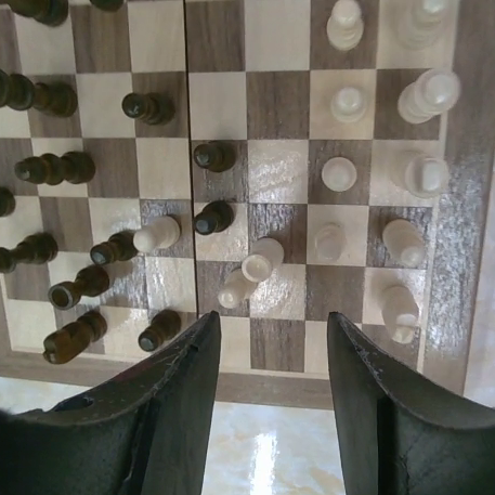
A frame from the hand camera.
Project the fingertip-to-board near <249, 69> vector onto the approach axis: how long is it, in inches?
4.5 inches.

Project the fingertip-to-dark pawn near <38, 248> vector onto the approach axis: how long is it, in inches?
2.8 inches.

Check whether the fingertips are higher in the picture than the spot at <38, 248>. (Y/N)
N.

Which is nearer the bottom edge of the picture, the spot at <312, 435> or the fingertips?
The spot at <312, 435>.

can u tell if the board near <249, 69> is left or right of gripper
Left.

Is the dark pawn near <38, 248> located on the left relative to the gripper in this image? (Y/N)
Y.

